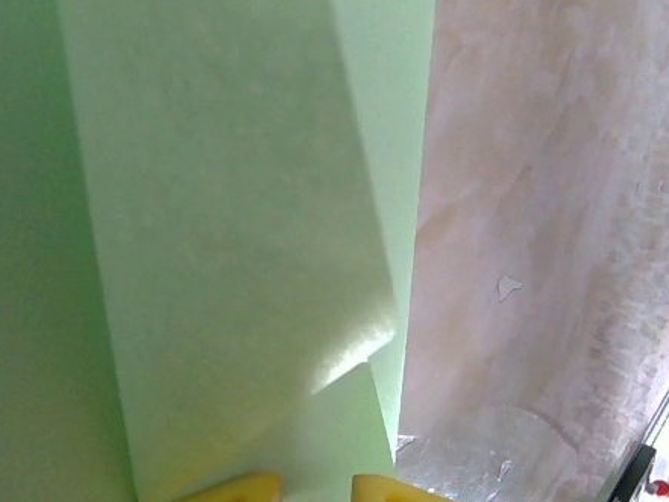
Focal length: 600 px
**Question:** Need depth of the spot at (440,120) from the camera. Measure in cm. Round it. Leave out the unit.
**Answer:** 11

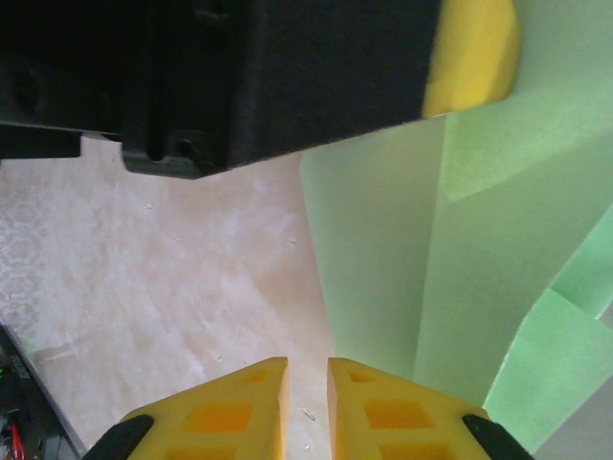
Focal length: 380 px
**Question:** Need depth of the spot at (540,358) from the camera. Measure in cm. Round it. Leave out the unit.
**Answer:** 9

